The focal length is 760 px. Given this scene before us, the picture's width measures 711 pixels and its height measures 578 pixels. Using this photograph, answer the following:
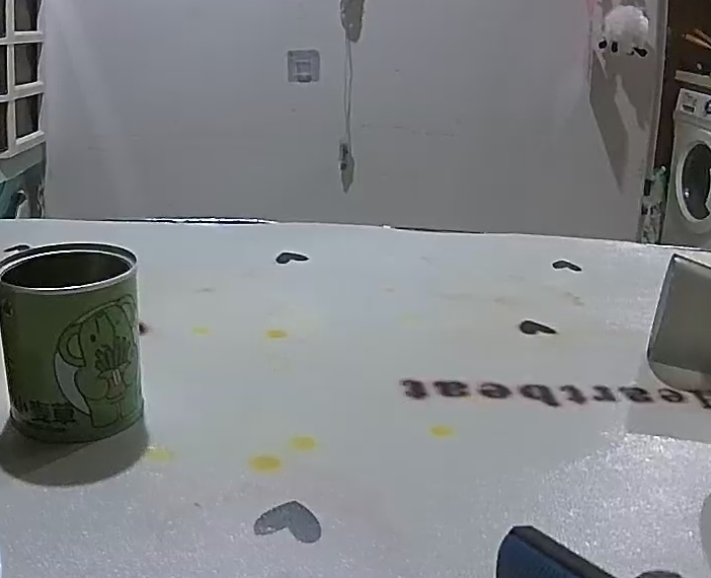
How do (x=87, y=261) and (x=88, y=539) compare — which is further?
(x=87, y=261)

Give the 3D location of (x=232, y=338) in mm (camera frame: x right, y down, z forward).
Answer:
(-79, 32, 482)

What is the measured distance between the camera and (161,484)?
0.324m

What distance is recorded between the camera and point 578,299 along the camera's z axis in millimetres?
596

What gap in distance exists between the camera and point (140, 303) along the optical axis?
0.523 meters

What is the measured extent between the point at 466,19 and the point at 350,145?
0.305 meters

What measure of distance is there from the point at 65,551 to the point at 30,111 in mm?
1077

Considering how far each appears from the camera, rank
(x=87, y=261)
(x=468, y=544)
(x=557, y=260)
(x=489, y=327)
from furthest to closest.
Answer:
1. (x=557, y=260)
2. (x=489, y=327)
3. (x=87, y=261)
4. (x=468, y=544)

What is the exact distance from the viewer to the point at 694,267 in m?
0.464

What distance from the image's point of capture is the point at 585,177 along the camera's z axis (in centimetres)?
135.1

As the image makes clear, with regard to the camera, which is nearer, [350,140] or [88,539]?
[88,539]

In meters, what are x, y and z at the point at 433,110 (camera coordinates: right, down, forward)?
(0.142, -0.314, 1.301)

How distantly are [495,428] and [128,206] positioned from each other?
1.071 m

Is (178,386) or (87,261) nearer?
(87,261)

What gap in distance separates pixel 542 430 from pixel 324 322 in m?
0.177

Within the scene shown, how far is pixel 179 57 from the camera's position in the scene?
4.092 feet

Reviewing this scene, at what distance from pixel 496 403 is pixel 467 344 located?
0.265 ft

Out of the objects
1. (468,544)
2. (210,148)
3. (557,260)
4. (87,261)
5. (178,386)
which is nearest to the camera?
(468,544)

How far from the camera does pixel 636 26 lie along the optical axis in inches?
48.02

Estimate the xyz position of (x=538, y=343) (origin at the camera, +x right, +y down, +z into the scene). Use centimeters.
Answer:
(12.5, 3.5, 50.5)

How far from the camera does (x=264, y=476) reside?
0.336 m

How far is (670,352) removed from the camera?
1.526 feet

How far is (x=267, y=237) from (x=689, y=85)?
2978 mm
